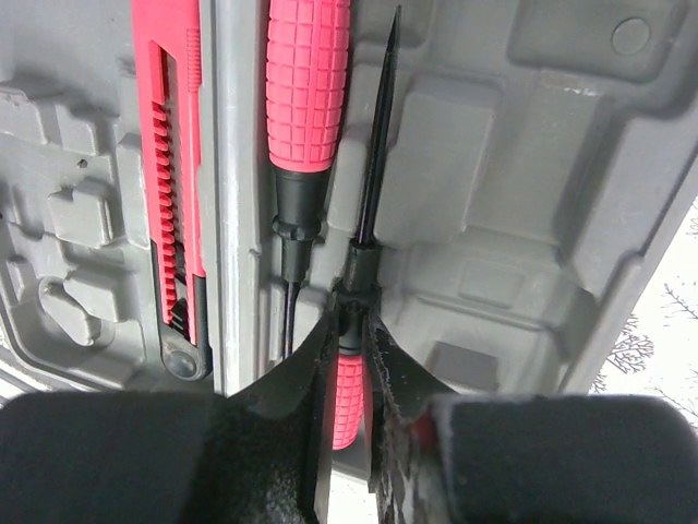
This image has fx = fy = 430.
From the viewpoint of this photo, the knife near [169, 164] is 15.5 centimetres away.
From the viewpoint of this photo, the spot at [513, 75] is 11.7 centimetres away.
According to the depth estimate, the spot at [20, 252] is 20.9 centimetres from the camera.
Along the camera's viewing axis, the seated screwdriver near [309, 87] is 11.7 centimetres out.
